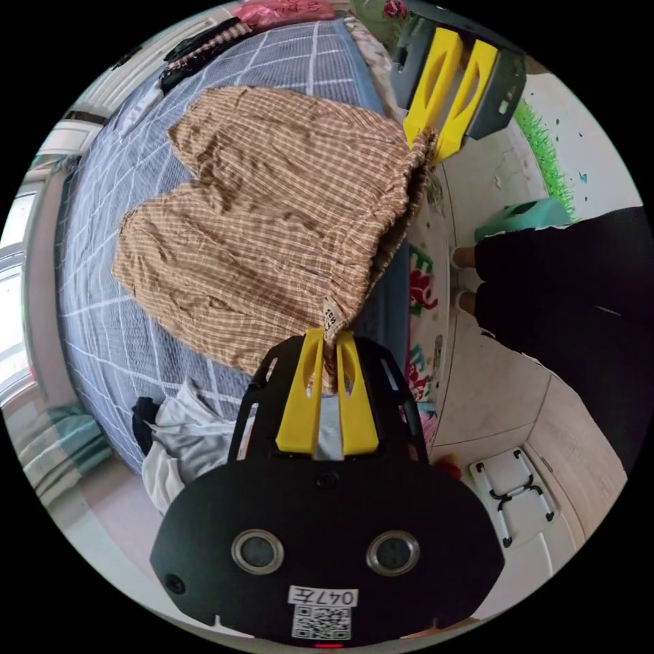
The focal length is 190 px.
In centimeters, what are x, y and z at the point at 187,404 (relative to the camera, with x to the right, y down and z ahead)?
(-27.0, 13.7, 29.0)

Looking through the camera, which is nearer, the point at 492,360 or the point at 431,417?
the point at 431,417

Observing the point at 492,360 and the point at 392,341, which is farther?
the point at 492,360

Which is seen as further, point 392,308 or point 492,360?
point 492,360

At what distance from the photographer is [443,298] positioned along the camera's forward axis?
9.11 inches

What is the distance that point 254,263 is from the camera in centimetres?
22.5

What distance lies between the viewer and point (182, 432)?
27.9cm

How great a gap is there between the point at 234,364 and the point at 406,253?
0.260 meters

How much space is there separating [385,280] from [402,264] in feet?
0.092

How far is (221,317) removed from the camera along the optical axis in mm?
232

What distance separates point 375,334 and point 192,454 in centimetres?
38.1

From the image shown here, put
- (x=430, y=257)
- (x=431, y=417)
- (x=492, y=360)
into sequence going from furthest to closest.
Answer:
(x=492, y=360), (x=431, y=417), (x=430, y=257)

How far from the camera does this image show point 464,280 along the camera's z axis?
0.644 metres

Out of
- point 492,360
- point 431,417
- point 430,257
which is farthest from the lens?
point 492,360

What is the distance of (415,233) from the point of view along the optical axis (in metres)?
0.202

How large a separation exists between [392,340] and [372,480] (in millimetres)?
189

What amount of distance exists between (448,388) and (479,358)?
197 millimetres

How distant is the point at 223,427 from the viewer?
0.884 feet

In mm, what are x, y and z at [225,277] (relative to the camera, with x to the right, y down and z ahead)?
(-136, -72, 226)

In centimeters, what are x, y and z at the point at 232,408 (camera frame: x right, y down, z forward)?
(-16.0, 12.6, 27.9)

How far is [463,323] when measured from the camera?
0.673 metres

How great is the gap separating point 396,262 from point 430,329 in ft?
0.318

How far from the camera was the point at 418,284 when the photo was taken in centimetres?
21.5
